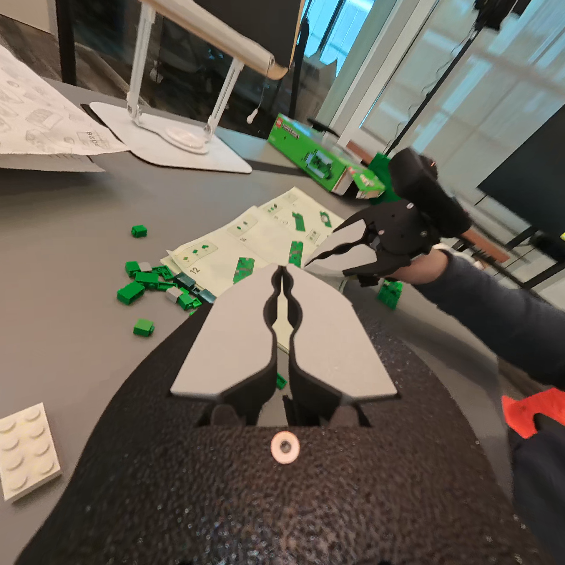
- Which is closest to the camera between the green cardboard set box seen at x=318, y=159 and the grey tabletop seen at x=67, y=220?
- It's the grey tabletop.
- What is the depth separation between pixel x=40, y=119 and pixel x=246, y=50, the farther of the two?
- Around 5.5 inches deeper.
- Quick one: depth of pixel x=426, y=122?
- I'd say 141.3 inches.
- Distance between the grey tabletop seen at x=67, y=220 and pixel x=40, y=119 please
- My estimate is 3.6 inches.
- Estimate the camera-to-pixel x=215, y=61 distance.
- Depth: 108.9 inches.
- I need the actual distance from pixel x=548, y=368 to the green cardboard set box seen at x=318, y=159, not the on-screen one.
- Looks like 23.7 inches.
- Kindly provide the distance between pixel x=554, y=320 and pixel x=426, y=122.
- approx 177.4 inches
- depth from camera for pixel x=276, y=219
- Estimated at 14.2 inches.
